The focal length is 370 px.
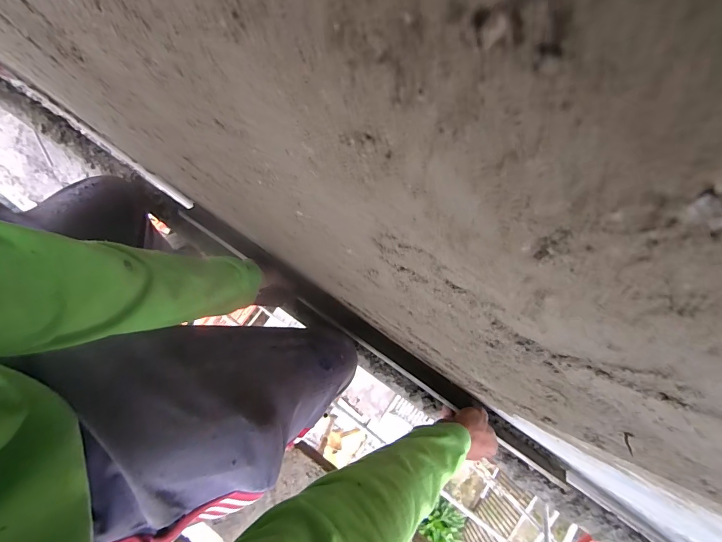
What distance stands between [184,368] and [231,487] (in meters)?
0.140

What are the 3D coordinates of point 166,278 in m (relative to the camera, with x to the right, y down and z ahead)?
(-0.211, 0.007, 0.393)

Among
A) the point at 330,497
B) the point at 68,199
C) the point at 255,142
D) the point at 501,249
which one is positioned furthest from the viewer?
the point at 68,199

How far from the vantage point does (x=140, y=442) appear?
1.201ft

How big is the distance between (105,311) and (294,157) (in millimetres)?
336

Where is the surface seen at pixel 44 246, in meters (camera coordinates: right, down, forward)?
(-0.268, -0.021, 0.305)

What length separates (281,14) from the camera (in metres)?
0.050

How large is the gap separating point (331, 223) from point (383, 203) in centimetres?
5.8

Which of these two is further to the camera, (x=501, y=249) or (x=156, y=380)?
(x=156, y=380)

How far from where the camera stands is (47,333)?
312mm

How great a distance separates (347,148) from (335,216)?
66 millimetres

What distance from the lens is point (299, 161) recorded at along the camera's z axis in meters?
0.107

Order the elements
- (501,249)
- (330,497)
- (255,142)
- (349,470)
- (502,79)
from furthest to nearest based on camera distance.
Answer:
1. (349,470)
2. (330,497)
3. (255,142)
4. (501,249)
5. (502,79)

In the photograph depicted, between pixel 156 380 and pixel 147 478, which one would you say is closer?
pixel 147 478

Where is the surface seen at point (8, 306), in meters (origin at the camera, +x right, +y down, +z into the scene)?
(-0.256, 0.026, 0.262)

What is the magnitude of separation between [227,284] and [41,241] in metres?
0.191

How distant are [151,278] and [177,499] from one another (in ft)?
0.740

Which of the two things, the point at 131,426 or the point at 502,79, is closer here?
the point at 502,79

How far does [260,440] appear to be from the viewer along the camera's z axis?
39.9 cm

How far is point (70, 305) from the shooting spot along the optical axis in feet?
1.050

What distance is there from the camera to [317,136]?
0.267 feet

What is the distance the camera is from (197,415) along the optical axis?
39.1cm

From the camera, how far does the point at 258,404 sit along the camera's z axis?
41.4 cm
